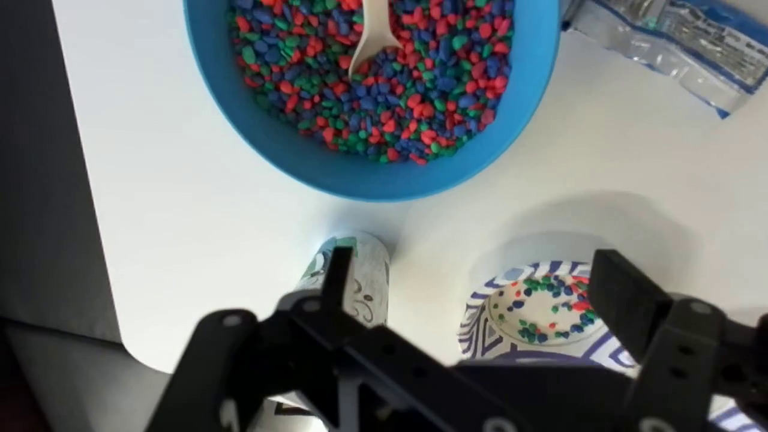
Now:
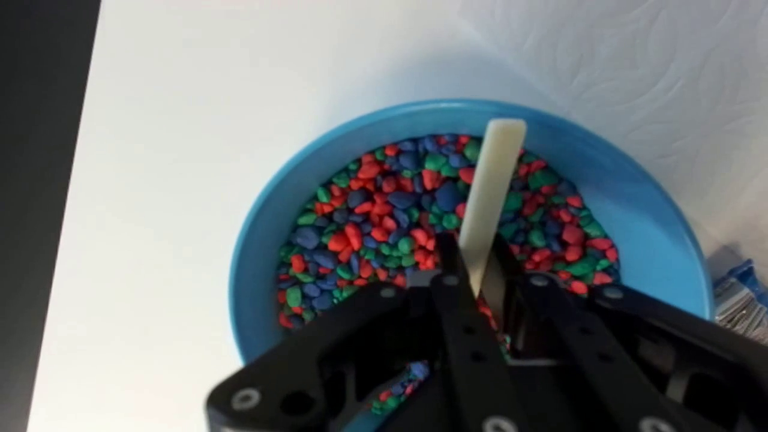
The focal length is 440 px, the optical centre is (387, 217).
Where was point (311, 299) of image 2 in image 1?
[263, 55]
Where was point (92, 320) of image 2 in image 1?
[120, 153]
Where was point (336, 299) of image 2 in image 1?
[282, 50]
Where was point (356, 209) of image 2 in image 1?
out of view
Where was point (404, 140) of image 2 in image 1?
out of view
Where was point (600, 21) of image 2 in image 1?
out of view
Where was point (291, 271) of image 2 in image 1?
[241, 33]
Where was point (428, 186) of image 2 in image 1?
out of view
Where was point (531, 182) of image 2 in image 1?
out of view
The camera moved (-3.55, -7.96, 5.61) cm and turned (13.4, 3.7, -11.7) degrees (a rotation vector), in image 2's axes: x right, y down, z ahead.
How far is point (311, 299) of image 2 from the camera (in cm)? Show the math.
Match in image 1: (263, 55)
Lens distortion: small
With the camera's turn undone = (263, 55) rotated by (-13.4, -3.7, 11.7) degrees = (264, 139)
Parallax in y = 139 − 299 = -160 px
Pixels from centre = 139 − 217 = -78 px
Depth = (focal length × move down − pixels from centre × move ahead) ÷ parallax = (440 × (-7.96) − (-78) × 5.61) ÷ (-160) = (-3502.4 − (-437.58)) ÷ (-160) = -3064.82 ÷ (-160) = 19.2 cm
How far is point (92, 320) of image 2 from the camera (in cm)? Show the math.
Match in image 1: (120, 153)
Lens distortion: small
With the camera's turn undone = (120, 153) rotated by (-13.4, -3.7, 11.7) degrees = (95, 198)
Parallax in y = 198 − 320 = -122 px
Pixels from centre = 198 − 217 = -19 px
Depth = (focal length × move down − pixels from centre × move ahead) ÷ parallax = (440 × (-7.96) − (-19) × 5.61) ÷ (-122) = (-3502.4 − (-106.59)) ÷ (-122) = -3395.81 ÷ (-122) = 27.8 cm
